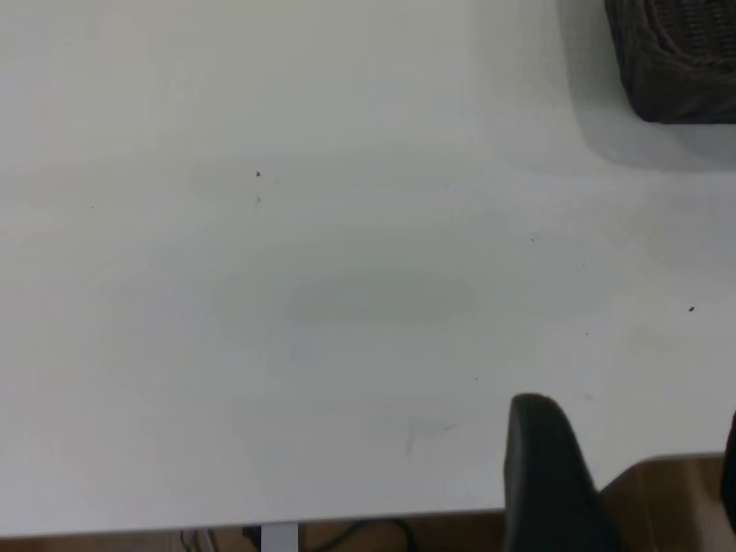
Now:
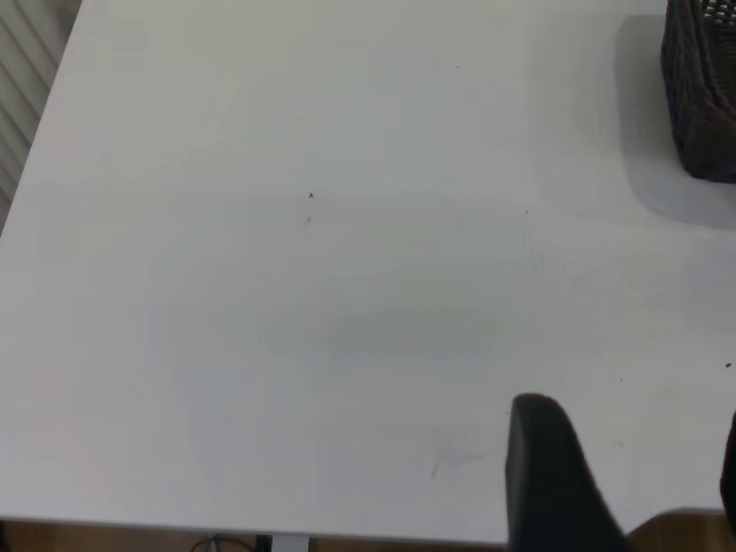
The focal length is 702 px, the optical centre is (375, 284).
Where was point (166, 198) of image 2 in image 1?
[108, 193]
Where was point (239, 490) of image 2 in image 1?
[218, 487]
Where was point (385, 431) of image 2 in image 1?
[360, 411]
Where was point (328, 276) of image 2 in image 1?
[286, 259]
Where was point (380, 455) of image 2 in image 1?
[357, 436]
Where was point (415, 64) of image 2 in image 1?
[354, 27]
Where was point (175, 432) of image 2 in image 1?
[145, 436]
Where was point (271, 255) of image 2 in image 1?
[225, 243]
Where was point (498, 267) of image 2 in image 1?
[458, 232]
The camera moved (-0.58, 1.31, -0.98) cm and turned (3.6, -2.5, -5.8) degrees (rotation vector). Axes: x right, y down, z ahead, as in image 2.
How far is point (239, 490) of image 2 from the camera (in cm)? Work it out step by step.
In image 1: (218, 487)
Lens distortion: small
Corrected for the turn = (218, 487) rotated by (-3.6, 2.5, 5.8) degrees = (225, 518)
Parallax in y = 518 - 490 = 28 px
Pixels from centre = 518 - 284 = 234 px
Depth = (focal length * move down - pixels from centre * move ahead) / parallax = (702 * 1.31 - 234 * (-0.98)) / 28 = (919.62 - (-229.32)) / 28 = 1148.94 / 28 = 41.0 cm
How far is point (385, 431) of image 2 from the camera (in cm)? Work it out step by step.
In image 1: (360, 411)
Lens distortion: small
Corrected for the turn = (360, 411) rotated by (-3.6, 2.5, 5.8) degrees = (375, 456)
Parallax in y = 456 - 431 = 25 px
Pixels from centre = 456 - 284 = 172 px
Depth = (focal length * move down - pixels from centre * move ahead) / parallax = (702 * 1.31 - 172 * (-0.98)) / 25 = (919.62 - (-168.56)) / 25 = 1088.18 / 25 = 43.5 cm
